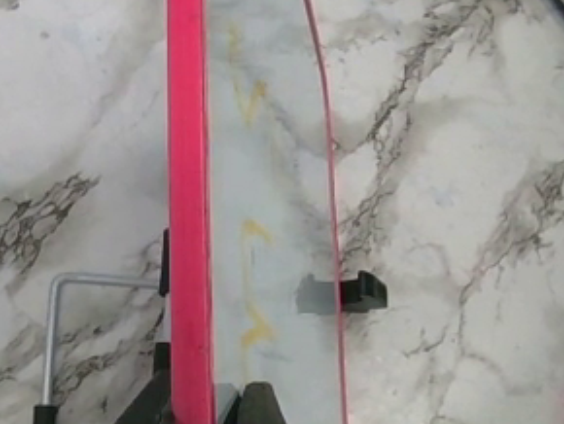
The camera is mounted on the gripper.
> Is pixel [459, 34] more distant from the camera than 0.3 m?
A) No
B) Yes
B
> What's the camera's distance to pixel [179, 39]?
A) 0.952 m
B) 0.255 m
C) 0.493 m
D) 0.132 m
D
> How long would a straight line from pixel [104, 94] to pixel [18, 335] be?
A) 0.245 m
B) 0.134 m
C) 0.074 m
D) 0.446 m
B
